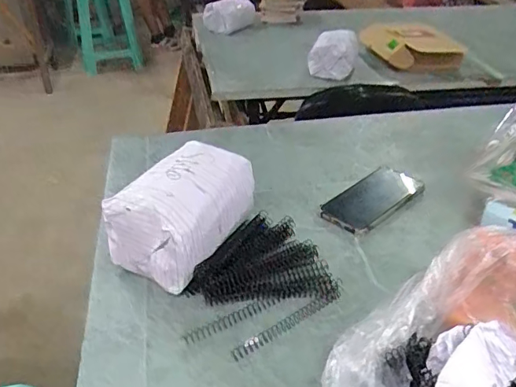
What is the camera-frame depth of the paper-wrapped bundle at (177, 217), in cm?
60.6
